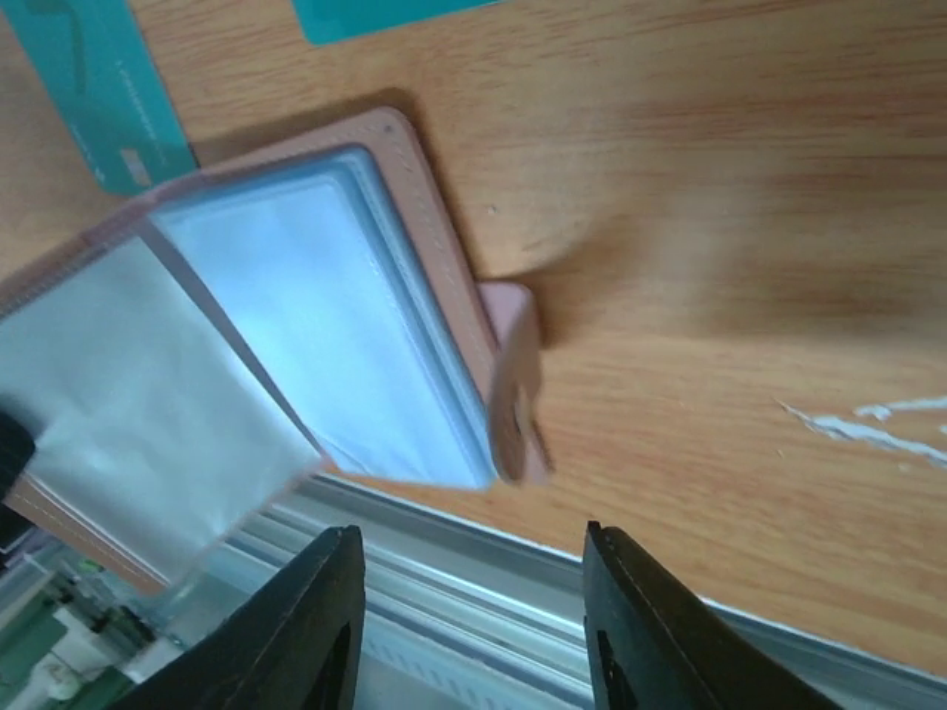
If a spotlight crossed the photo starting at the right edge, would it light the teal card seen at (86, 51) before or after lighting the centre?
[A] before
[B] after
[B]
Would the centre of the photo get closer to the teal card seen at (86, 51) if the teal card seen at (86, 51) were nudged slightly rightward?
[A] yes
[B] no
[A]
The card holder seen at (290, 284) would end up on which side, left or right, if the picture were turned through 180°?
[A] right
[B] left
[A]
